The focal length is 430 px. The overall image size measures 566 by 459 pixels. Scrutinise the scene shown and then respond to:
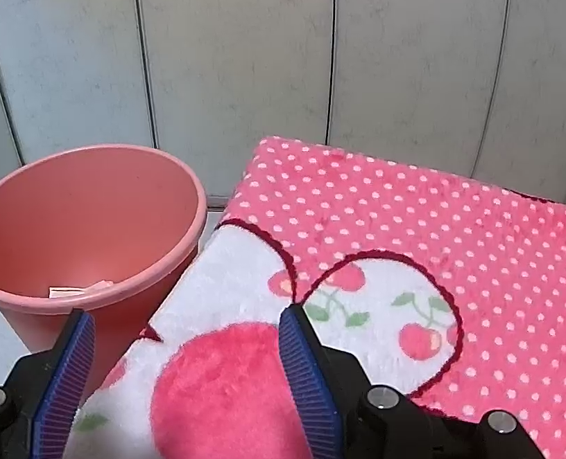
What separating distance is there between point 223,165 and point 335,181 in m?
0.65

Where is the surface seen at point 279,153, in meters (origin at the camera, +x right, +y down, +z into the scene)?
(-0.003, -0.073, 0.409)

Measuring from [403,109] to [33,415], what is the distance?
948 mm

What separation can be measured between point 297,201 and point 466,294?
0.16 m

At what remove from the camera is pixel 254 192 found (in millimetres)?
362

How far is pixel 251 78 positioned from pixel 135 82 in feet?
0.83

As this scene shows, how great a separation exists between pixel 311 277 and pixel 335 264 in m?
0.02

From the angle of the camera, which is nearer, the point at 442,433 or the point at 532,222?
the point at 442,433

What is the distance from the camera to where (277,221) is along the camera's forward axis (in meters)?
0.34

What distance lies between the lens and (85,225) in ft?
1.46

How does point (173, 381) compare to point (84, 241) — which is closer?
point (173, 381)

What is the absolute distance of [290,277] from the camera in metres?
0.30

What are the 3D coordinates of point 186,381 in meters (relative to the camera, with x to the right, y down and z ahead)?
(-0.051, 0.088, 0.229)

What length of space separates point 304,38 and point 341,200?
1.846ft

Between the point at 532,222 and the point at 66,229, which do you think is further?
the point at 66,229

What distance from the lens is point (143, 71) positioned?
833 millimetres

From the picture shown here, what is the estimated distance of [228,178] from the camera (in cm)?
101.7

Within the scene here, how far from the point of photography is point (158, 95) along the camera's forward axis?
0.87 meters

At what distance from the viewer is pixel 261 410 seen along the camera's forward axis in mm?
222

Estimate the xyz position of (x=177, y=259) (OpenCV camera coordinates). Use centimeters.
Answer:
(-7.4, 2.1, 29.5)

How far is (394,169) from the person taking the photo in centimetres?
39.8

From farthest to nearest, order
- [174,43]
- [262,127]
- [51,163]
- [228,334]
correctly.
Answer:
[262,127] → [174,43] → [51,163] → [228,334]

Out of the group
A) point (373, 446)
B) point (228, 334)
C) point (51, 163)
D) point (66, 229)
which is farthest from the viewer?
point (66, 229)
